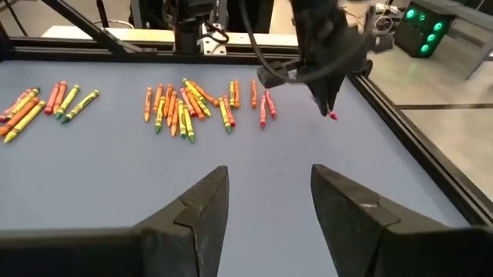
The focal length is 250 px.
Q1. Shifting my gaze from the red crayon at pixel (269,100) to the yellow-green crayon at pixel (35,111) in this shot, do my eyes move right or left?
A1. left

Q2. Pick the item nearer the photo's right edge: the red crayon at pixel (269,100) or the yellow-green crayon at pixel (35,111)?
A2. the red crayon

